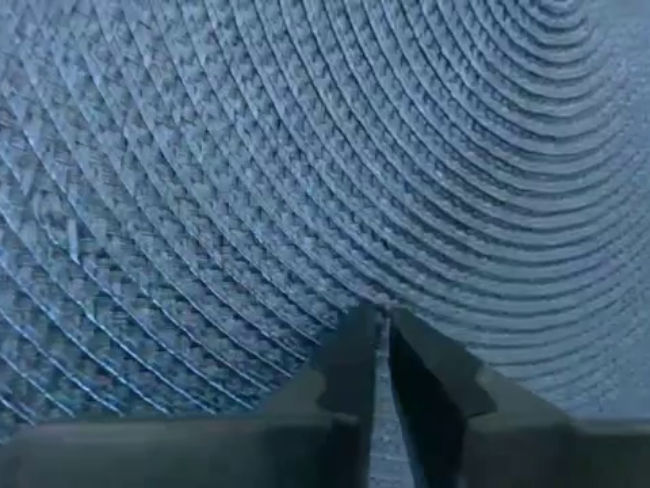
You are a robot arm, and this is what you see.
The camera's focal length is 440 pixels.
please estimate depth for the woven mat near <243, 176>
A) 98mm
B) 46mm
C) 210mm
A)
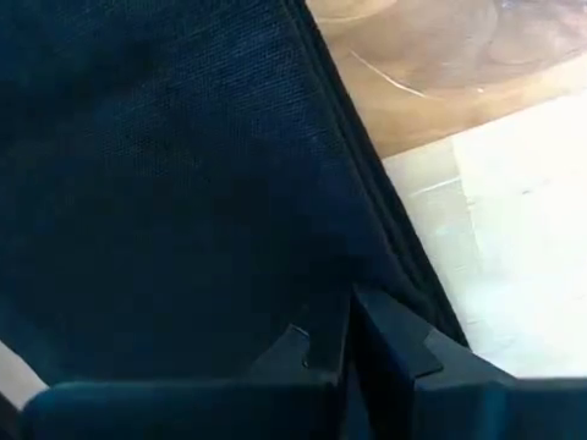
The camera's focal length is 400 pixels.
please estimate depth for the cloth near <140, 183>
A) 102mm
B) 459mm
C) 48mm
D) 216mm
A)
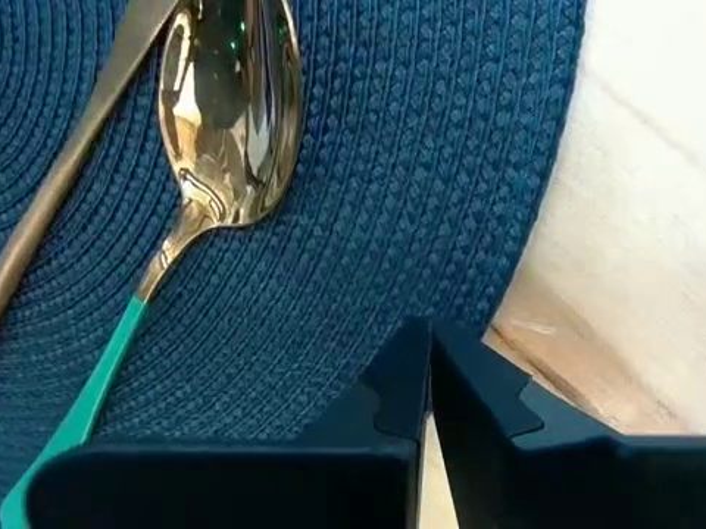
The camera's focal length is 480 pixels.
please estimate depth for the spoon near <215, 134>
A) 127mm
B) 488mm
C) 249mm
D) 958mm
A)
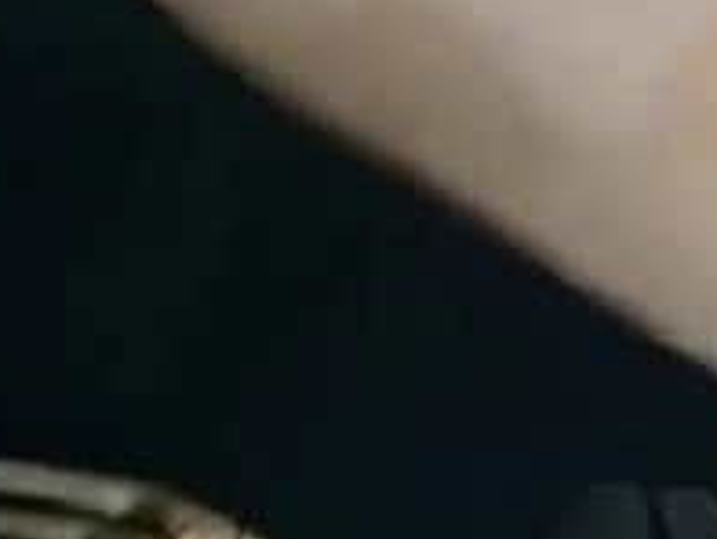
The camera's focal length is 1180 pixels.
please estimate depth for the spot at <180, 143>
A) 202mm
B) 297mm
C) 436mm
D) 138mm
D)
